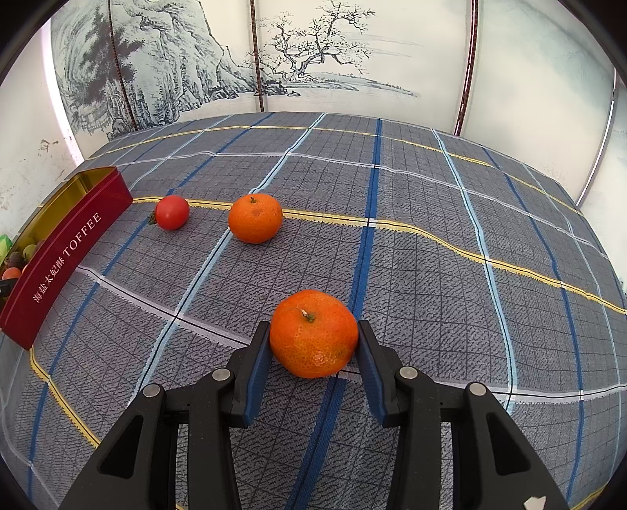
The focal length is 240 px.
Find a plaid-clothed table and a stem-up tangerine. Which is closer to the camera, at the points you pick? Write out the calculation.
Plaid-clothed table: at (431, 255), depth ≈ 16.0 cm
Stem-up tangerine: at (314, 339), depth ≈ 9.4 cm
Compare the depths: 9.4 < 16.0
Closer to the camera: stem-up tangerine
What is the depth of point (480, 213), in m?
0.196
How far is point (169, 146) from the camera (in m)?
0.340
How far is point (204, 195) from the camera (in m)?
0.218
